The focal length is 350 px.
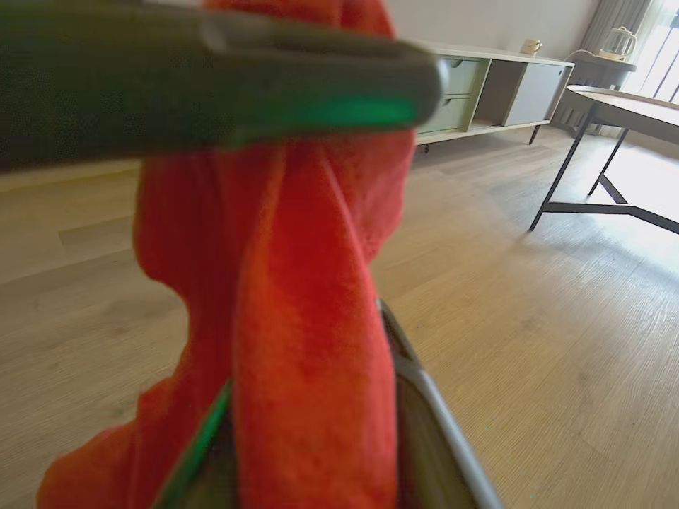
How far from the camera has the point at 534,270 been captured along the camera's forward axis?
1.122 metres

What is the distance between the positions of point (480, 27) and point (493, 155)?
728 mm

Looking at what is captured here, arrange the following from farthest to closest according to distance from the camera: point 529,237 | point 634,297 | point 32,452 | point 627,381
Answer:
1. point 529,237
2. point 634,297
3. point 627,381
4. point 32,452

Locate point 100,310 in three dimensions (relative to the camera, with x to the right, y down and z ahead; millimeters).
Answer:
(-522, 123, 741)

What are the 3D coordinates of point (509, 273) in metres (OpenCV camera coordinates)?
(0.515, 0.058, 1.089)

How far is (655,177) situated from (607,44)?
120.6 centimetres

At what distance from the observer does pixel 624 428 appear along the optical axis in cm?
69.0

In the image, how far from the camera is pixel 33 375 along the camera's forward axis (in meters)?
0.594

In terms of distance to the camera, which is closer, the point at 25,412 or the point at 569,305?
the point at 25,412

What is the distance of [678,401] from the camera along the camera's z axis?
2.516 ft

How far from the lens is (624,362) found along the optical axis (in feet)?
2.772

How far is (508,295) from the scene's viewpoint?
3.266 ft

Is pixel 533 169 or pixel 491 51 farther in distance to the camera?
pixel 533 169

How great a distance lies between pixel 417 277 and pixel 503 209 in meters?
0.696

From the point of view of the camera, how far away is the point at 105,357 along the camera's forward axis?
0.646 metres

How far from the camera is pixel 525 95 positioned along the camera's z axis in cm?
191.0

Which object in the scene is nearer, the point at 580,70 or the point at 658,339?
the point at 658,339

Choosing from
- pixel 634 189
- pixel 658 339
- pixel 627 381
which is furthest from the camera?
pixel 634 189

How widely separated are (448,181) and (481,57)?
0.528 meters

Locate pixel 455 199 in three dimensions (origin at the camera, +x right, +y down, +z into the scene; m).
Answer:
(0.481, -0.227, 1.484)

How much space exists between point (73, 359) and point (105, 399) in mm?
126

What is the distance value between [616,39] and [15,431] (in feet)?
12.409

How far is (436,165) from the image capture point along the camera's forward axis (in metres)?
1.799
